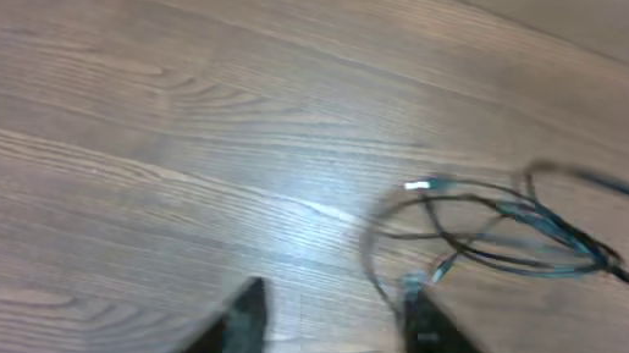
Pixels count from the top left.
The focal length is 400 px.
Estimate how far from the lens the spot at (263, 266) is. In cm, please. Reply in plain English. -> It's about 49.8 cm away.
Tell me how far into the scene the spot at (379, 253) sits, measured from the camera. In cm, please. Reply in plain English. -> That's 52.8 cm.
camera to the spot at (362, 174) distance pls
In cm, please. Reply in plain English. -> Roughly 54.1 cm.
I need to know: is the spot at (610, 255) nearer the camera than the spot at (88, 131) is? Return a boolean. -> false
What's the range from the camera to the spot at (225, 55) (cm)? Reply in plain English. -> It's 53.2 cm away.
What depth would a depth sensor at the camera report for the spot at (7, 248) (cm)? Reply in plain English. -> 45.2 cm, roughly.
